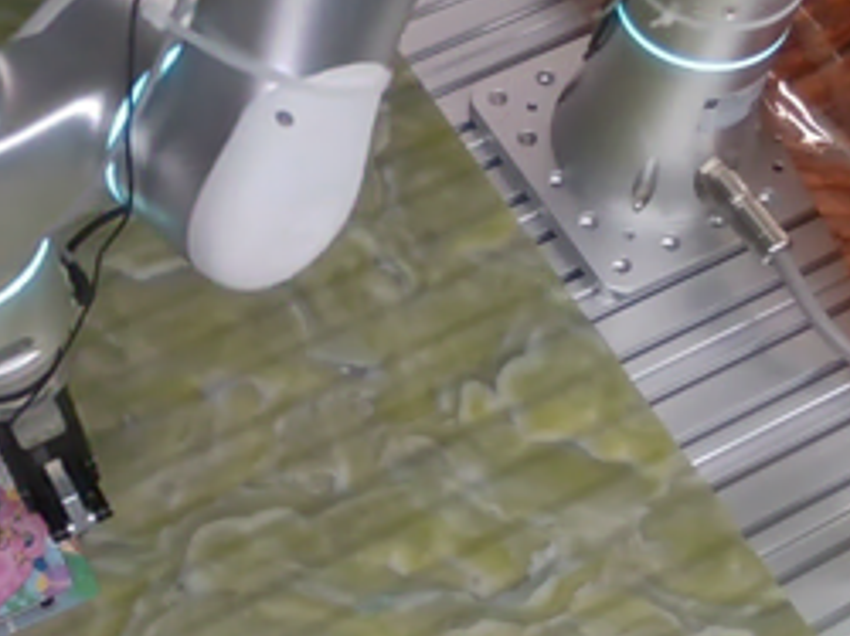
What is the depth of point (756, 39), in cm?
106.5
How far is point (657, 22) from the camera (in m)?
1.071
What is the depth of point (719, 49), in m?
1.068
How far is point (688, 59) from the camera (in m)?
1.082
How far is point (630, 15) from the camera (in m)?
1.095
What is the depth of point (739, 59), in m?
1.081
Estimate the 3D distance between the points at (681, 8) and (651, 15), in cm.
2.9
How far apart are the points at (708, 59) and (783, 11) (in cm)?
5.7
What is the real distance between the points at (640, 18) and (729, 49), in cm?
6.4
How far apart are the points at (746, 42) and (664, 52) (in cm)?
5.5
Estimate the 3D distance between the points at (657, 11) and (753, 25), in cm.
6.4
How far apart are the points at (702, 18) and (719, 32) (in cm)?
1.7
